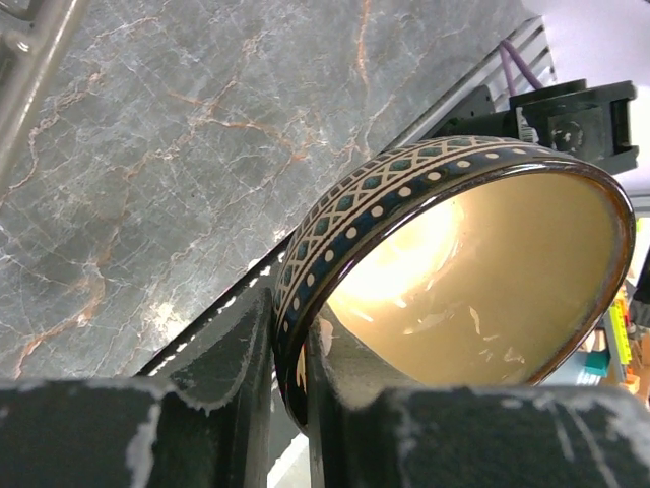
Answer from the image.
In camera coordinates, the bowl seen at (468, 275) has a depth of 6.4 inches.
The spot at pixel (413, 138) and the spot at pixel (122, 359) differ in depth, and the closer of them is the spot at pixel (122, 359).
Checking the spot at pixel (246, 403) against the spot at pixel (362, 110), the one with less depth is the spot at pixel (246, 403).
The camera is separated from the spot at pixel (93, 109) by 8.7 inches.
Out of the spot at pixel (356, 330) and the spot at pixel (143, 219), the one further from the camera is the spot at pixel (143, 219).
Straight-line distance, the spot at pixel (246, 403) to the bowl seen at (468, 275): 4.6 inches.
